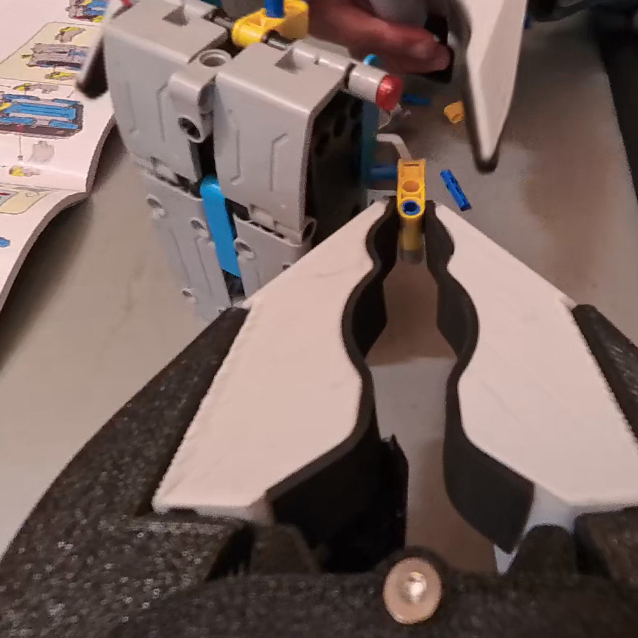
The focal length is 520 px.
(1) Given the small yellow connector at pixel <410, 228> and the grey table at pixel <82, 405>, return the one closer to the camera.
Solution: small yellow connector
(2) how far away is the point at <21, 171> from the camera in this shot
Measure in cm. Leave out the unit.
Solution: 25.1
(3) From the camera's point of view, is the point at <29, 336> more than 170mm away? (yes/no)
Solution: Yes
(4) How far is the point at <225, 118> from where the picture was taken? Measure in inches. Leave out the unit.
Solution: 4.8
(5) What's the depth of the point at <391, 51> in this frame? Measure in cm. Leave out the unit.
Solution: 21.5
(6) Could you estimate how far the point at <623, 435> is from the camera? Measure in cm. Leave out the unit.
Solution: 6.7
